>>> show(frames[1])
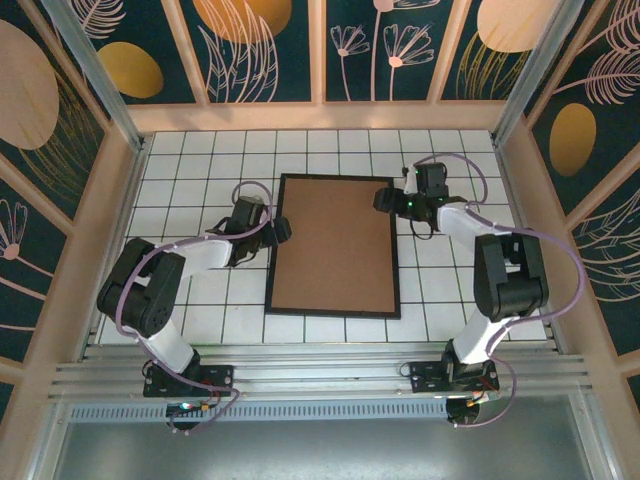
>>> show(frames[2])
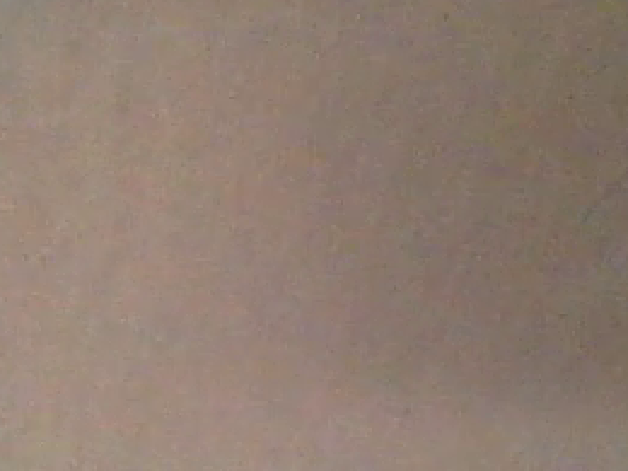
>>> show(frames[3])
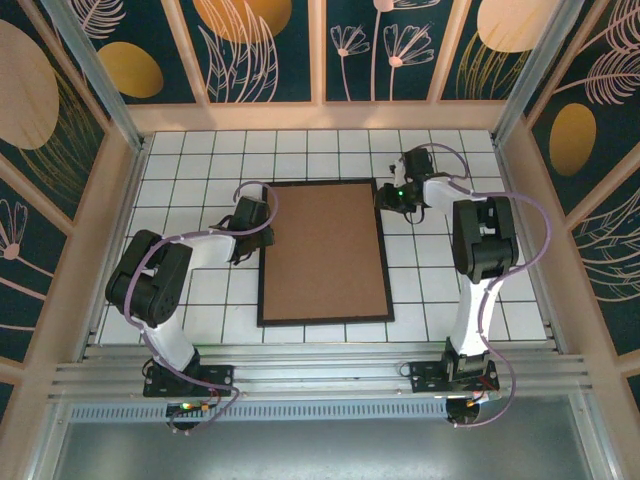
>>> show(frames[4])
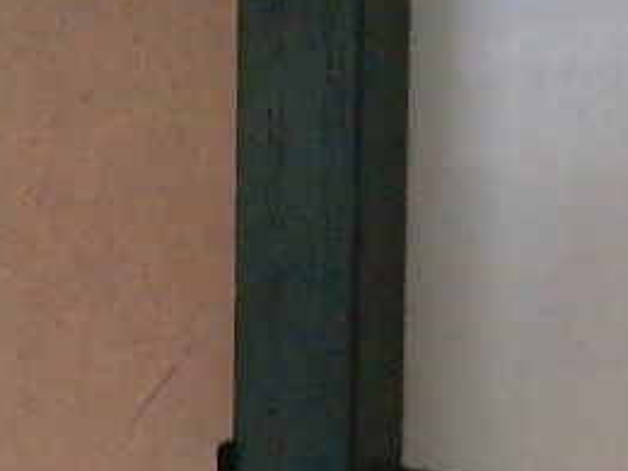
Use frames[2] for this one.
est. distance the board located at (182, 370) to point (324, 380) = 1.4 inches
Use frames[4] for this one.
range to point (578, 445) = 4.1 inches
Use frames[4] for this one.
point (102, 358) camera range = 5.0 inches
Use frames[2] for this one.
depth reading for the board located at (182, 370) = 8.1 inches
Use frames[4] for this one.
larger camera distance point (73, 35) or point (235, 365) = point (73, 35)
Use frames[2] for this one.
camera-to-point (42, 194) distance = 9.4 inches
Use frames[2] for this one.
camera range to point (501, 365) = 6.8 inches
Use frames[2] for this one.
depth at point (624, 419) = 6.3 inches
